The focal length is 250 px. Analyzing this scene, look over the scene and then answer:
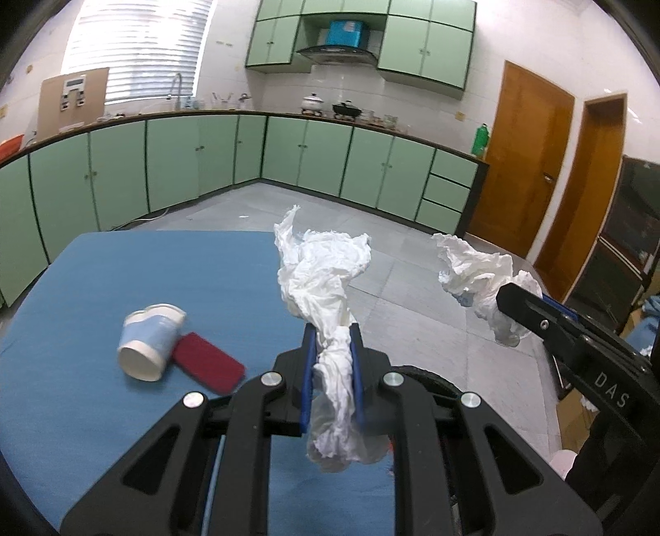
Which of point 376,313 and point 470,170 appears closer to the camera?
point 376,313

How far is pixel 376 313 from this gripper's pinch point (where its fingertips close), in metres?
0.987

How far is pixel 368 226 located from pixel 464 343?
1180 mm

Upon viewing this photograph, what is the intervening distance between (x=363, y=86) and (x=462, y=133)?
43.56 inches

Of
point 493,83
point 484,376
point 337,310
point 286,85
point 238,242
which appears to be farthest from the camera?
point 286,85

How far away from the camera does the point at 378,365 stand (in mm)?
85

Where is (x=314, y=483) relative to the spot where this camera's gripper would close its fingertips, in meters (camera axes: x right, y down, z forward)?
(-0.013, 0.120, 0.005)

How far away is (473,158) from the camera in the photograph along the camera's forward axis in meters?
1.620

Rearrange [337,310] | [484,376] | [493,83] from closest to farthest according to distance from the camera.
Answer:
[337,310] → [484,376] → [493,83]

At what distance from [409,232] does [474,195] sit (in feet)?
2.110

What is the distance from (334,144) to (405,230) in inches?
38.22

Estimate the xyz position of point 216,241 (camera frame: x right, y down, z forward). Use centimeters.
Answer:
(-19.9, -5.1, 40.0)

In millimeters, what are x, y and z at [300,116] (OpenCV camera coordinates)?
(-306, -1429, 2019)

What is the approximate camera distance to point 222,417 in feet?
0.202

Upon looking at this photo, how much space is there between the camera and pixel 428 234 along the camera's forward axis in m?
2.042

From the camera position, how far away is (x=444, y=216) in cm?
192.9

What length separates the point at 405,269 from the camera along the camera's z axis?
1.464 m

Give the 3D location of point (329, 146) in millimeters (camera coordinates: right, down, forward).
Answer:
(-33, -1099, 2043)

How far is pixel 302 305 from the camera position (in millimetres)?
113

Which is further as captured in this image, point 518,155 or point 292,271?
point 518,155

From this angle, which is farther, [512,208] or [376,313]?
[512,208]

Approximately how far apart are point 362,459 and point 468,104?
272.8 centimetres

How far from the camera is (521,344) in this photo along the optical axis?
1.038 meters

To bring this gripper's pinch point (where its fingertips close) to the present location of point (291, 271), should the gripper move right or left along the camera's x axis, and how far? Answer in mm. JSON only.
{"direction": "left", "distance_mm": 21}

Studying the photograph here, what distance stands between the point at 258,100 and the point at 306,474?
10.888 feet

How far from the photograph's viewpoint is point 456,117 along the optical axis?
6.268 ft

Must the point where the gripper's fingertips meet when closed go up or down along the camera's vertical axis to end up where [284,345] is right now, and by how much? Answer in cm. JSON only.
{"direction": "down", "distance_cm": 4.3}
